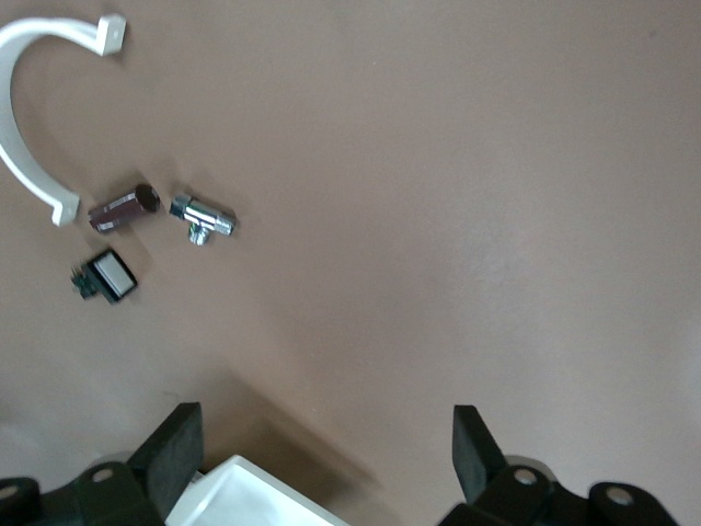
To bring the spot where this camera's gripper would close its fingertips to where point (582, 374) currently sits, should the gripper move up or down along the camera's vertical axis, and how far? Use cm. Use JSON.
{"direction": "down", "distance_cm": 5.2}

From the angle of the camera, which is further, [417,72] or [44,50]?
[44,50]

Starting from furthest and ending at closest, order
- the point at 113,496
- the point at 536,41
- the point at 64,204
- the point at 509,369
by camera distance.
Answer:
the point at 509,369 → the point at 64,204 → the point at 536,41 → the point at 113,496

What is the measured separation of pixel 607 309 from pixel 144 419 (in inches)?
22.53

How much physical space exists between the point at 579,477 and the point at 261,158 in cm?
53.4

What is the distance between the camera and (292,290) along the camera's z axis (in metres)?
0.442

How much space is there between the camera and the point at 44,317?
496mm

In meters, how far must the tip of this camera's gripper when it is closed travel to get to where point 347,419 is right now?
0.379

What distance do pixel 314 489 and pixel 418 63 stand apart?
550 mm

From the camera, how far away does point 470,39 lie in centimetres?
31.9

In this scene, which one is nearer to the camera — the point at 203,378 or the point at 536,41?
the point at 536,41

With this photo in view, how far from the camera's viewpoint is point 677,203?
35.8 cm

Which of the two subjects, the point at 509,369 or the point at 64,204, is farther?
the point at 509,369

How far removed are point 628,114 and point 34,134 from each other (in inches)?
20.32

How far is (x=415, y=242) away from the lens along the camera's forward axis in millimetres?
402

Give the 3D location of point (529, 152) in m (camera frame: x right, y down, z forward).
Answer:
(0.146, -0.096, 0.352)

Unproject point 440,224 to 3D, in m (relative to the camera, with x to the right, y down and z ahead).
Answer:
(0.080, -0.040, 0.390)

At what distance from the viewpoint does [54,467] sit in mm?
635

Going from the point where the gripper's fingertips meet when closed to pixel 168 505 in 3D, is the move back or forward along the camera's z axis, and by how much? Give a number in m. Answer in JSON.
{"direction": "back", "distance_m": 0.040}

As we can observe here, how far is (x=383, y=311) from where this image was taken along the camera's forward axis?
442mm

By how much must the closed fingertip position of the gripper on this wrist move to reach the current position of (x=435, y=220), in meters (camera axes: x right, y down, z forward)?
(0.085, -0.105, 0.226)

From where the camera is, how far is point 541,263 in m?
0.398

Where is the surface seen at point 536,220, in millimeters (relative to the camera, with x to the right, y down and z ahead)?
(163, -42, 379)

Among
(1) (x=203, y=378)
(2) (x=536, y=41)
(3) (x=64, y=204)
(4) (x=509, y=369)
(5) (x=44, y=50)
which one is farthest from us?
(1) (x=203, y=378)

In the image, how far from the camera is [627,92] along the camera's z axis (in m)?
0.324
